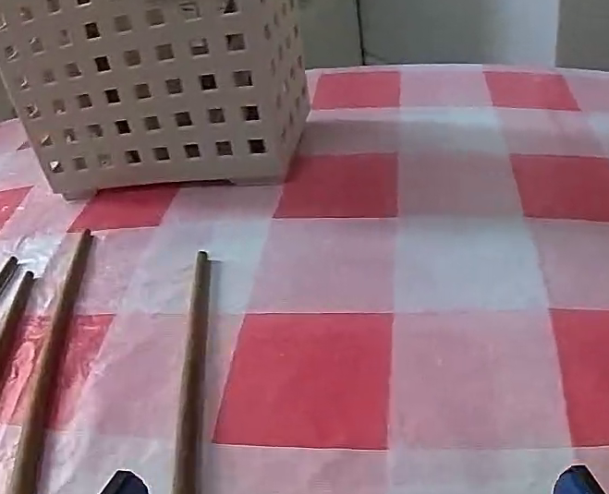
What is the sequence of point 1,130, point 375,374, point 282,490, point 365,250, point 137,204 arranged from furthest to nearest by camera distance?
point 1,130, point 137,204, point 365,250, point 375,374, point 282,490

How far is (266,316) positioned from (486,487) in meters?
0.103

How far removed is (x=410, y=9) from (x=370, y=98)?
0.980 ft

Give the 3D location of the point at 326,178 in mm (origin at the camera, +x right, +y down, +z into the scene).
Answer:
(11, -34, 280)

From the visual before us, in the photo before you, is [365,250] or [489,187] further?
[489,187]

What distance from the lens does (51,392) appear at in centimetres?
19.7

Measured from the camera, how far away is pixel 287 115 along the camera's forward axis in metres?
0.279

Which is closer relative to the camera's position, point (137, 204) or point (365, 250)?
point (365, 250)

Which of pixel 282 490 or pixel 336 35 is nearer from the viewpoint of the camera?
pixel 282 490

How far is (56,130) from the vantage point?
278mm

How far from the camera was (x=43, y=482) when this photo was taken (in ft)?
0.545

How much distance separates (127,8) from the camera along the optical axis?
230 mm

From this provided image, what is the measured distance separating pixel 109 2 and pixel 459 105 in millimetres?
207

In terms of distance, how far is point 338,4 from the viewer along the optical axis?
2.173 feet

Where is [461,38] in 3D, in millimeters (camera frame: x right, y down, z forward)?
(151, -213, 531)

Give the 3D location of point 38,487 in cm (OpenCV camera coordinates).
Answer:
(-9.2, 7.7, 16.5)

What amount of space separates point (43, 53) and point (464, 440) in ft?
0.822

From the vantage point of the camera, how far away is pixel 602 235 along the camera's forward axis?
8.70 inches

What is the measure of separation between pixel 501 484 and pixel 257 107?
0.619 ft

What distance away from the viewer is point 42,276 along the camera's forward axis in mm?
257

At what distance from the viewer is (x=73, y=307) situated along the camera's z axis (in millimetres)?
235

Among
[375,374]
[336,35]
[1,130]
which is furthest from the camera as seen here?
[336,35]

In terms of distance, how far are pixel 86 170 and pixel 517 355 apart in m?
0.235
